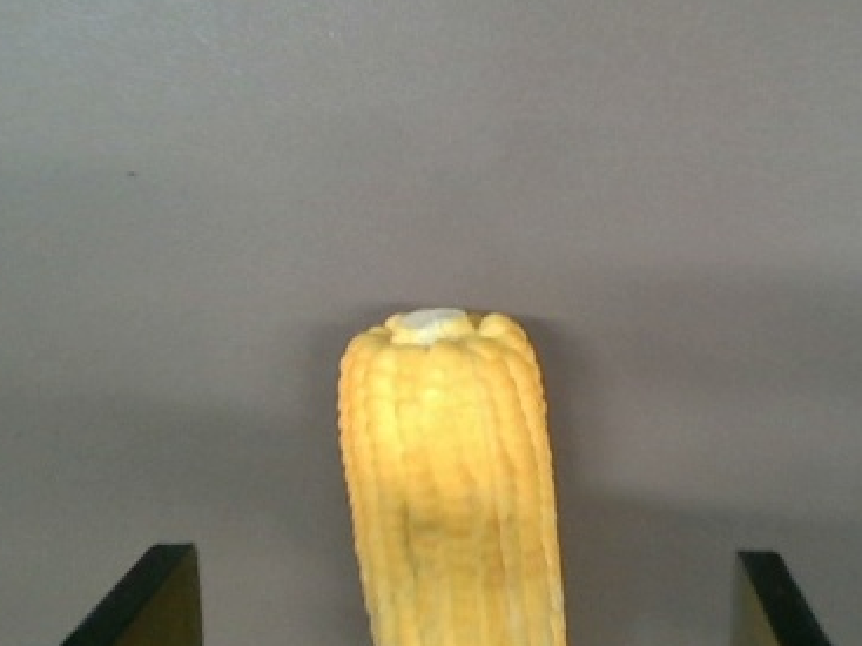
> Gripper-to-corn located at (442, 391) alignment offset, please. Round it. Write numbers in words.
One centimetre left, two centimetres up
> How far is the corn from where the picture was taken? Round it. Write numbers in words.
Twenty-one centimetres
